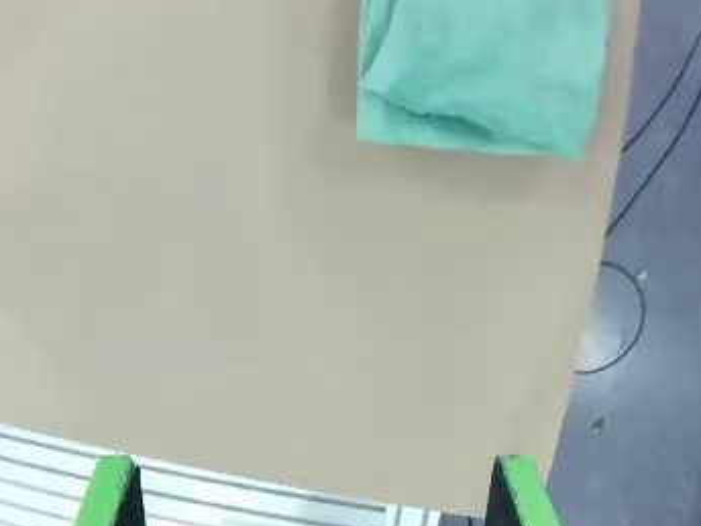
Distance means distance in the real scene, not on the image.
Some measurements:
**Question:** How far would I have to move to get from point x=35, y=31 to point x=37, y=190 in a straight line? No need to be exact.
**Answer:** approx 14 cm

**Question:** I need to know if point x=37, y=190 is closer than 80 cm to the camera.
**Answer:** Yes

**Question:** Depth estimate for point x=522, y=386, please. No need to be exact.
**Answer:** Approximately 60 cm.

